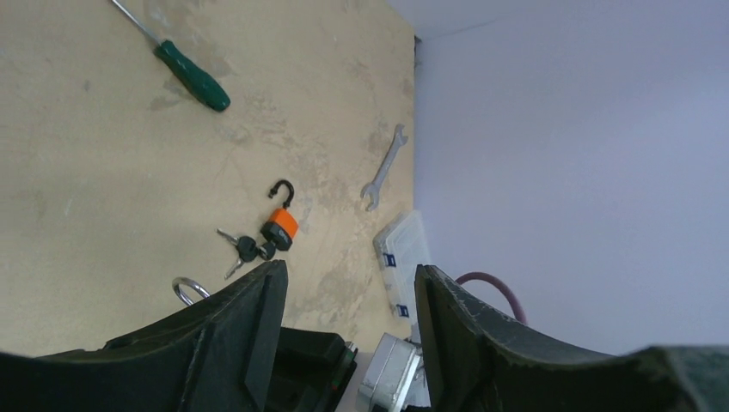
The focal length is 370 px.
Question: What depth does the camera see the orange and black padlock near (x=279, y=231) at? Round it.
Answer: 48 centimeters.

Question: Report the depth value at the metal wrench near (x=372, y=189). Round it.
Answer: 69 centimeters.

